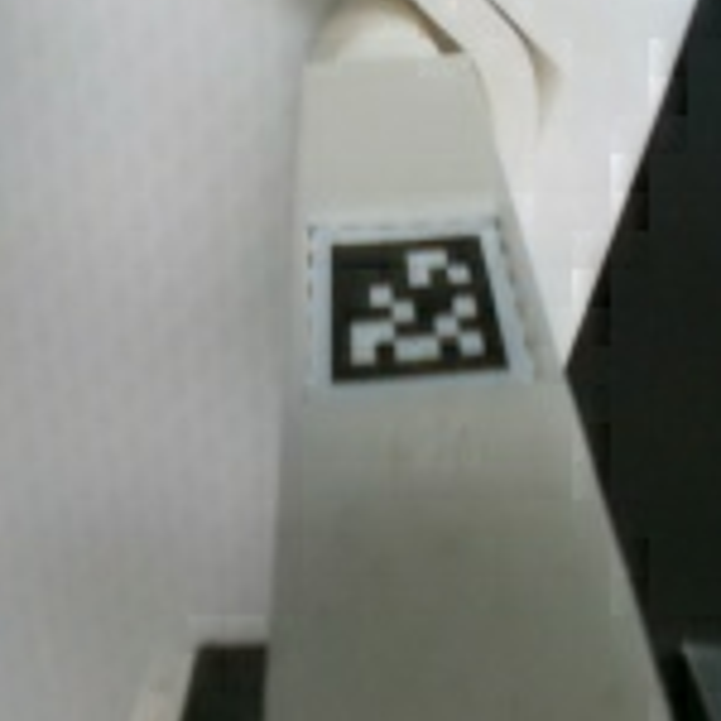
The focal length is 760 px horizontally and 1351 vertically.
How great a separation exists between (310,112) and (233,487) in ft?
0.267

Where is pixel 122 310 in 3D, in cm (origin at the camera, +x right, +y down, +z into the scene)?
(-5.5, -0.7, 17.7)

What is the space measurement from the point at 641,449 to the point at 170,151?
0.414 ft

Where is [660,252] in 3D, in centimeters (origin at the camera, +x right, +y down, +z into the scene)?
(7.5, -1.5, 18.7)

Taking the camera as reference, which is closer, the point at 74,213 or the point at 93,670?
the point at 74,213

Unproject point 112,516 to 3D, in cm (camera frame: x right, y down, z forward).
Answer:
(-6.0, 2.1, 18.8)

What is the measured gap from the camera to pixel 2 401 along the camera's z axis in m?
0.179

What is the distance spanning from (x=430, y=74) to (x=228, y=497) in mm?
81

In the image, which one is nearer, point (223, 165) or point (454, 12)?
point (454, 12)

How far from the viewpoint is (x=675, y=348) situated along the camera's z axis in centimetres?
19.3

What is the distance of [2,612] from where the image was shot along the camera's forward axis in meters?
0.191

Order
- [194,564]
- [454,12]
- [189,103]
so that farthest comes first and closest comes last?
1. [194,564]
2. [189,103]
3. [454,12]

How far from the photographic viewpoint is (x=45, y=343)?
17.7 centimetres

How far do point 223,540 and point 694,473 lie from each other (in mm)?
124

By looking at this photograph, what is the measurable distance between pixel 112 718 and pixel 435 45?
127mm

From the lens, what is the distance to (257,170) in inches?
6.79

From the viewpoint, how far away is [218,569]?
0.194 metres

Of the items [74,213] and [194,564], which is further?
[194,564]

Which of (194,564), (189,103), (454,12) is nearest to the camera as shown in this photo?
(454,12)

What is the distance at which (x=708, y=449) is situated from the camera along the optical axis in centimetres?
20.1

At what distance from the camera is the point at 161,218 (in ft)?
0.568

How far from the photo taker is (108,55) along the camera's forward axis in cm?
16.4
